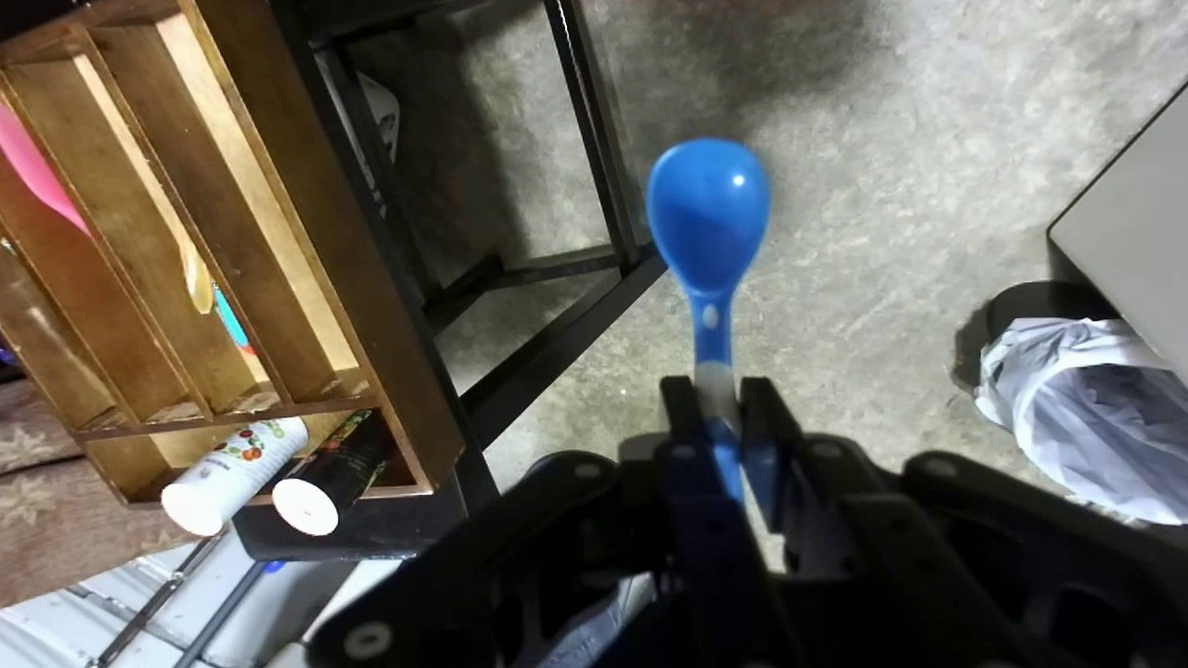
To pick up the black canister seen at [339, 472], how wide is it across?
~3.8 centimetres
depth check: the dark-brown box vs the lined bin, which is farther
The lined bin
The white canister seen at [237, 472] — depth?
~45.0 centimetres
